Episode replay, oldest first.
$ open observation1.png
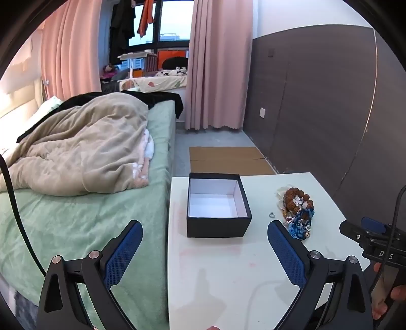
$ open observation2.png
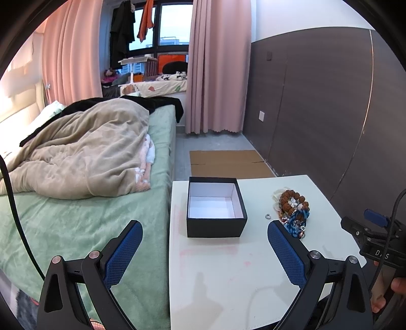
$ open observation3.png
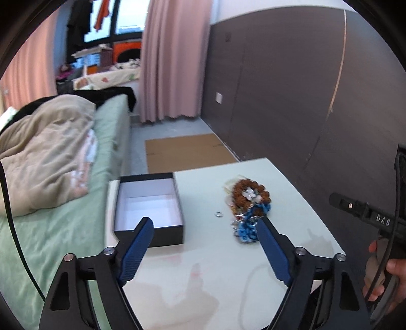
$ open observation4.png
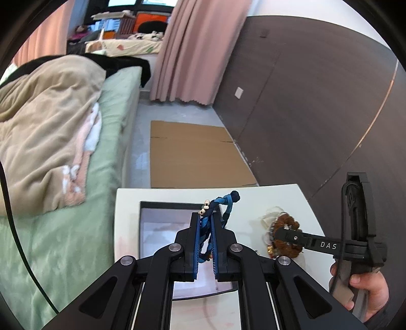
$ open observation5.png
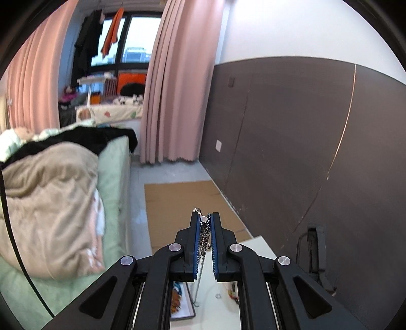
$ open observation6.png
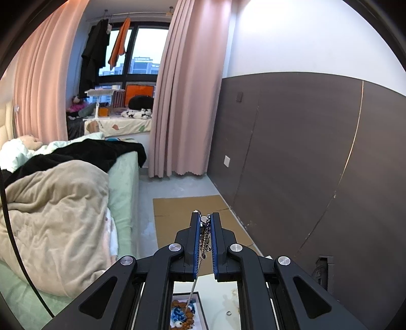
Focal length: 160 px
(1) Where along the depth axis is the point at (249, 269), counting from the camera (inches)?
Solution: Approx. 2.4 inches
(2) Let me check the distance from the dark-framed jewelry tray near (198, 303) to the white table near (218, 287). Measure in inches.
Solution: Approx. 3.6 inches
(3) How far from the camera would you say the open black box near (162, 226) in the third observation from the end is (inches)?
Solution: Approx. 8.4 inches
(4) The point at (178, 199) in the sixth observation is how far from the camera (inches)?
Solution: Approx. 55.7 inches
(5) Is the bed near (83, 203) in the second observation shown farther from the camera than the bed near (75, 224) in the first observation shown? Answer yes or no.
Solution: Yes
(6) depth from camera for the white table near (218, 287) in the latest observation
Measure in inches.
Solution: Approx. 14.1 inches
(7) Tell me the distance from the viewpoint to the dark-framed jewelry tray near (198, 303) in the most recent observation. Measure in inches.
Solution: Approx. 11.2 inches
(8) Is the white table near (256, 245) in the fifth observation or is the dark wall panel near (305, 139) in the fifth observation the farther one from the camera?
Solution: The dark wall panel
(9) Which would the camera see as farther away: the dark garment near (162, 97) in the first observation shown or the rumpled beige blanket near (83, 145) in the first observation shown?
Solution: The dark garment
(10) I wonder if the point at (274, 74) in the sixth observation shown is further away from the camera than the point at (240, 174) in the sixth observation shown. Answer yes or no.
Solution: No
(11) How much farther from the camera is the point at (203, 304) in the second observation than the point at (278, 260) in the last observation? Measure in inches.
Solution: 4.4 inches
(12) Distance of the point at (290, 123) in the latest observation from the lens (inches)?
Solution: Approx. 29.4 inches
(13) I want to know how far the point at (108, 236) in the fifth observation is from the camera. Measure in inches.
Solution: Approx. 15.1 inches
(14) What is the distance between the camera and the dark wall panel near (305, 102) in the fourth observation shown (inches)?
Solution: Approx. 24.7 inches
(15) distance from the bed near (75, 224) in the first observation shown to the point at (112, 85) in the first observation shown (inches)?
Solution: Approx. 67.6 inches
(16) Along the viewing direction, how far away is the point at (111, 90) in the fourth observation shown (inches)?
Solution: Approx. 19.1 inches
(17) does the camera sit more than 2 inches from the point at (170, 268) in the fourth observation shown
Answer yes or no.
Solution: Yes
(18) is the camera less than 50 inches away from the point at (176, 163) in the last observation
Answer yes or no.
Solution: No
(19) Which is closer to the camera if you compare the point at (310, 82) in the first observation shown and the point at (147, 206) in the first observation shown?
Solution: The point at (147, 206) in the first observation shown
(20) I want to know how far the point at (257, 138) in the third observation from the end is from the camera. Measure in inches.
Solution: Approx. 39.6 inches
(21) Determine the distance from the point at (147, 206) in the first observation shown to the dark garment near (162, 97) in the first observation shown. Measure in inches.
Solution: Approx. 42.3 inches
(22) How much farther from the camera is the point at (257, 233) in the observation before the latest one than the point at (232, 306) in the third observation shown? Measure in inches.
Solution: 31.8 inches
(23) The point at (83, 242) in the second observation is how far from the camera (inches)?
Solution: Approx. 9.0 inches
